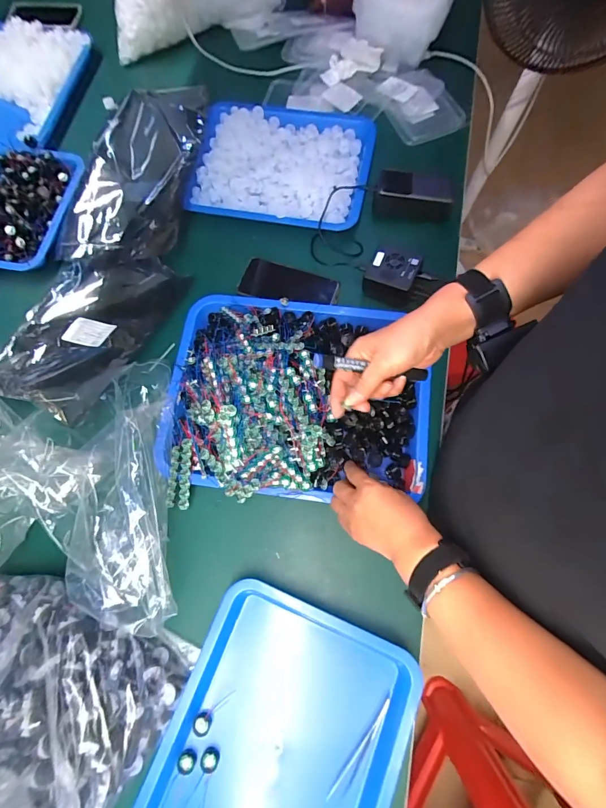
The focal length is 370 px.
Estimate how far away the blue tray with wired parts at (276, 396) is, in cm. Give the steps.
Endpoints: (158, 425), (429, 423)
True size: about 38.6 cm
Size in pixels = sqrt((429 - 158)^2 + (425 - 423)^2) = 271 px
Distance = focal length * true size / size in pixels = 370 * 38.6 / 271 = 52.7 cm
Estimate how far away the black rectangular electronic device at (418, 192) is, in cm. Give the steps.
Endpoints: (374, 193), (453, 199)
True size: about 13.7 cm
Size in pixels = sqrt((453 - 374)^2 + (199 - 193)^2) = 79 px
Distance = focal length * true size / size in pixels = 370 * 13.7 / 79 = 64.2 cm
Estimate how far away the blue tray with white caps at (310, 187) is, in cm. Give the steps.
Endpoints: (200, 153), (369, 175)
True size: about 30.6 cm
Size in pixels = sqrt((369 - 200)^2 + (175 - 153)^2) = 170 px
Distance = focal length * true size / size in pixels = 370 * 30.6 / 170 = 66.6 cm
